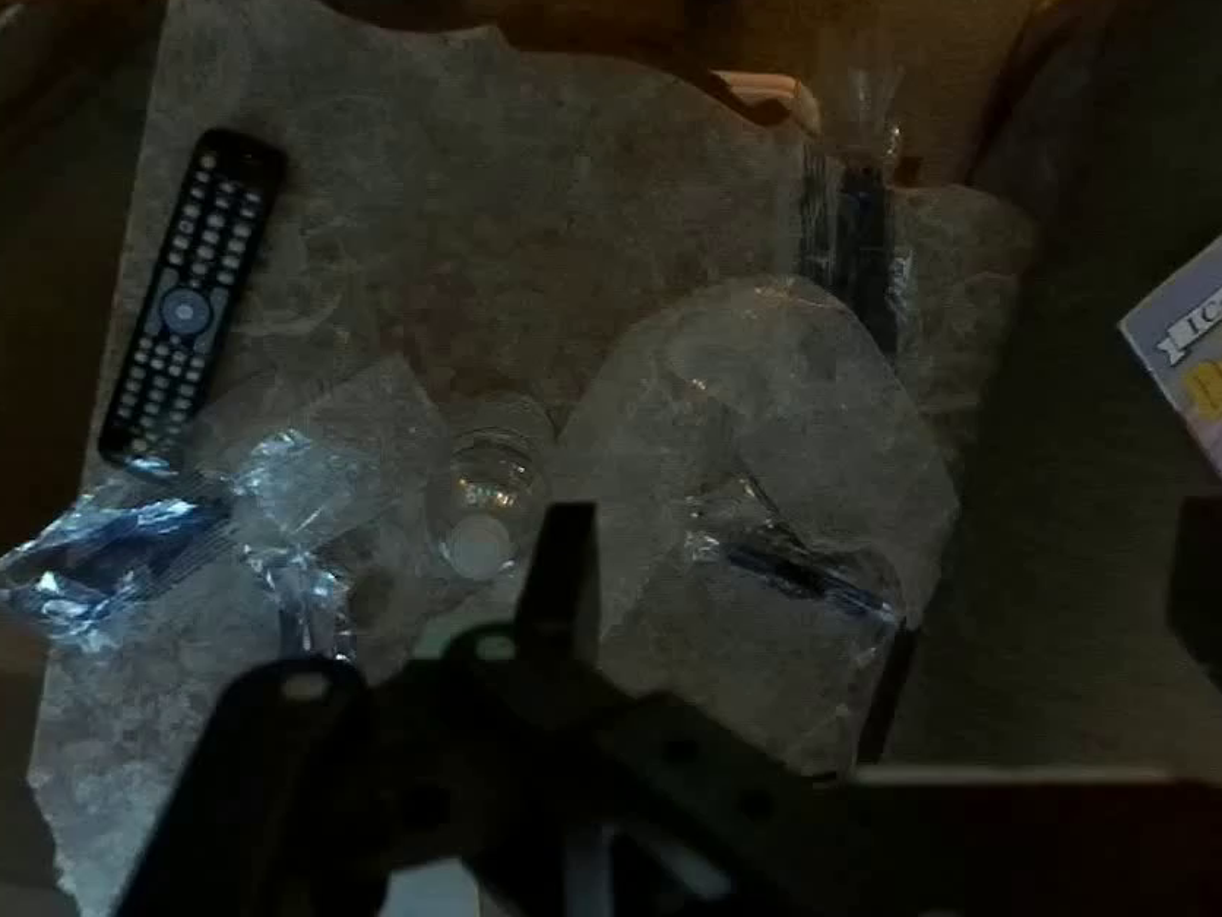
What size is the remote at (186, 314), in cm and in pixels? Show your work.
Physical size ≈ 20.5 cm
Opposite edges: (134, 468), (247, 136)
Apparent size = sqrt((247 - 134)^2 + (468 - 136)^2) = 351 px
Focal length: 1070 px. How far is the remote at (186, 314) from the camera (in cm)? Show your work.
Distance = focal length * physical size / apparent size = 1070 * 20.5 / 351 = 62.5 cm
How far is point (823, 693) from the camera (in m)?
0.740
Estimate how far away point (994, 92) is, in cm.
122.0
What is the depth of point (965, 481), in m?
0.700
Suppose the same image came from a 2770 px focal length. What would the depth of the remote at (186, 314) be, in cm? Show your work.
Distance = focal length * physical size / apparent size = 2770 * 20.5 / 351 = 161.8 cm
